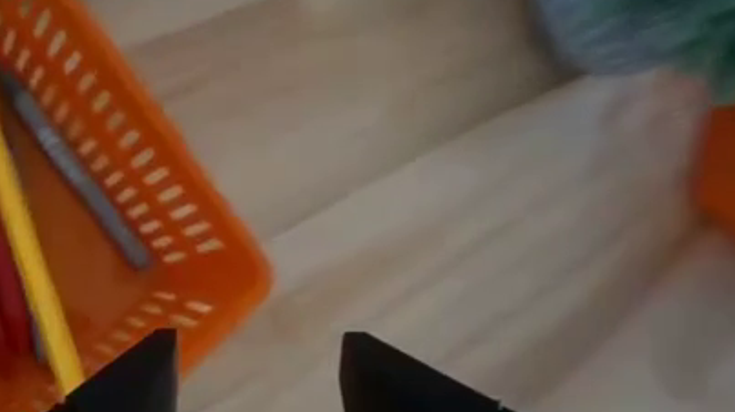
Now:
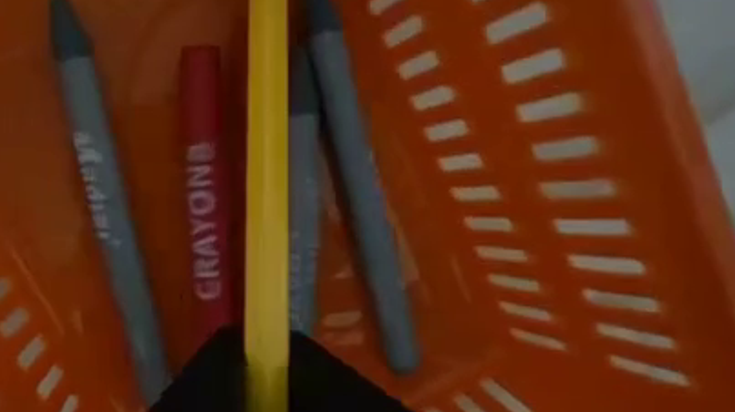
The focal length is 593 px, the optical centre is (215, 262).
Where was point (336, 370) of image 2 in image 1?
on the gripper
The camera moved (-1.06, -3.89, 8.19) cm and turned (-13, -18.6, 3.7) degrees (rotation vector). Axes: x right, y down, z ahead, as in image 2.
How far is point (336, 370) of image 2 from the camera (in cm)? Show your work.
Same point in image 1: it moves with the camera, so can't triangulate
Depth ≈ 8.7 cm
